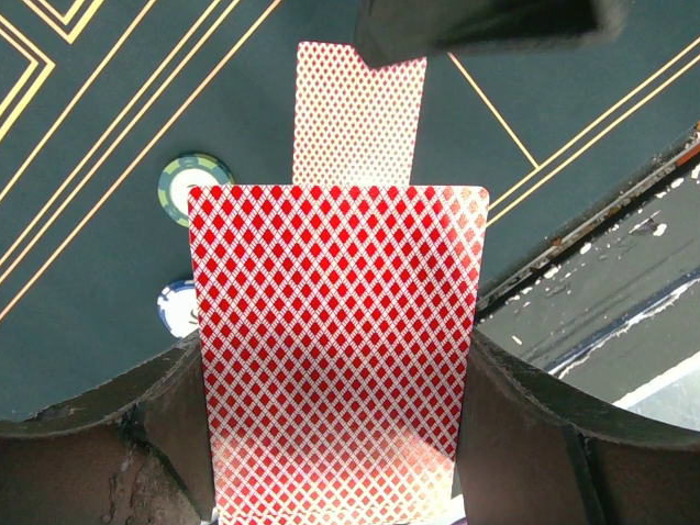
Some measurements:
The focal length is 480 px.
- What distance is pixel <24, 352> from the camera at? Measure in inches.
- That's 11.9 in.
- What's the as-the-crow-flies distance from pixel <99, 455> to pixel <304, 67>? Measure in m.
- About 0.212 m.
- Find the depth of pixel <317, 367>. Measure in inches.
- The depth is 4.3 in.
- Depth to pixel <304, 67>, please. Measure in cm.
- Estimated at 23.3 cm.
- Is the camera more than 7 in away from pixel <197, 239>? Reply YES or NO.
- NO
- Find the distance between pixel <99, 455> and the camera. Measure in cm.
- Maybe 5.7 cm.
